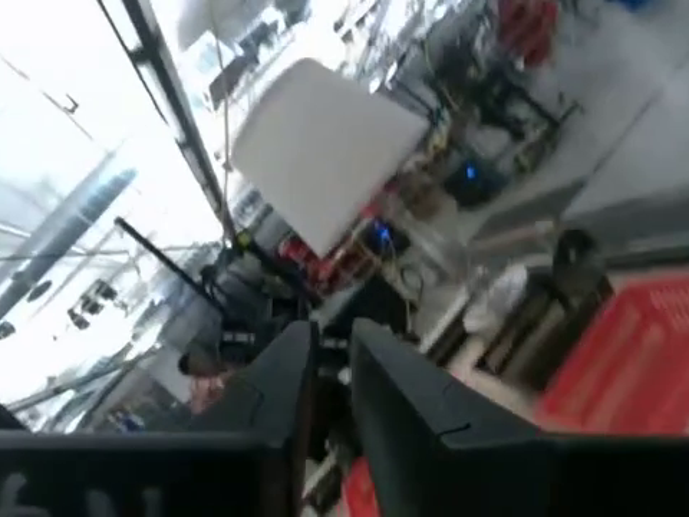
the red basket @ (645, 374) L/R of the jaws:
Right
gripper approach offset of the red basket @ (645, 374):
251 mm
